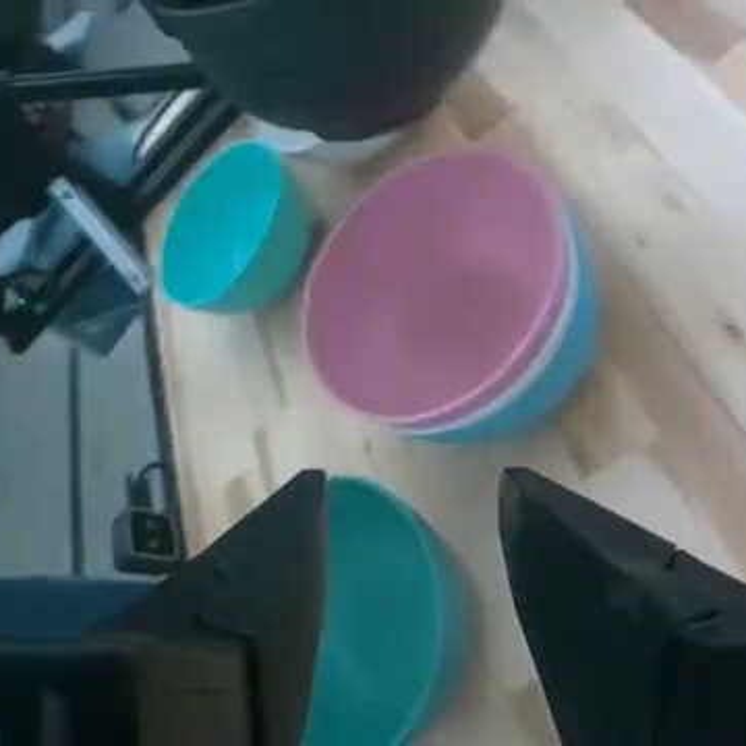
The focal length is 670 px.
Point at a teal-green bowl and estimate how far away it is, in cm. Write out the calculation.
Pixel: (243, 218)
Edges: (225, 311), (253, 143)
Span in pixels = √((253 - 225)² + (311 - 143)²) = 170 px
Actual span ≈ 14.5 cm
Distance = focal length × actual span / span in pixels = 670 × 14.5 / 170 = 57.1 cm
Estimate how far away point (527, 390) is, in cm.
30.6
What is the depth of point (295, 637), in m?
0.077
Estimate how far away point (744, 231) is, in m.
0.345
